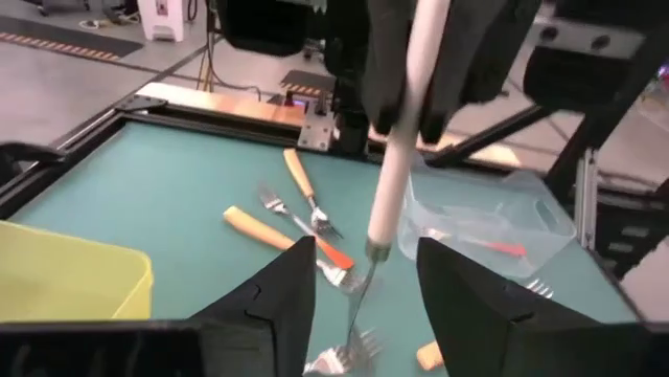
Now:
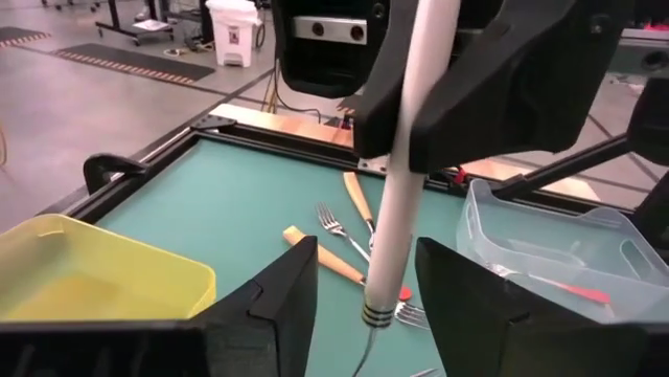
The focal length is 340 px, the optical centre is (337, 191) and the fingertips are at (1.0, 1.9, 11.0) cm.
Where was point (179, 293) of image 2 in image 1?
[111, 284]
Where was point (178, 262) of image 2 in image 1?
[107, 252]
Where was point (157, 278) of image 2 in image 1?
[85, 270]
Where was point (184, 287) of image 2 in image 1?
[117, 277]
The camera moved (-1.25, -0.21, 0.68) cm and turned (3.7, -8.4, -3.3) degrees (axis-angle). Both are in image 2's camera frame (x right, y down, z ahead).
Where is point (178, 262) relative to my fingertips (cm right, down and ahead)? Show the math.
Same point in image 1: (107, 252)
Lens distortion: small, but the parallax is too slight for a reliable depth
Estimated depth ≈ 28.3 cm
Right of the camera ≈ -13.4 cm
Down from the camera ≈ 5.9 cm
Offset = (right, down, depth) − fingertips = (-13.4, 5.9, 28.3) − (1.0, 1.9, 11.0) = (-14.4, 4.0, 17.3) cm
If I closed now, would that point be between the fingertips? no
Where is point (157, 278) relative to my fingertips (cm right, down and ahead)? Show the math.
Same point in image 1: (85, 270)
Lens distortion: small
Corrected for the turn = (85, 270) rotated by (-3.7, 8.4, 3.3) degrees = (148, 273)
Disparity in x = 148 − 157 = -9 px, too small to triangulate
Estimated depth ≈ 29.8 cm
Right of the camera ≈ -16.0 cm
Down from the camera ≈ 7.6 cm
Offset = (right, down, depth) − fingertips = (-16.0, 7.6, 29.8) − (1.0, 1.9, 11.0) = (-17.0, 5.7, 18.8) cm
If I closed now, would that point be between the fingertips? no
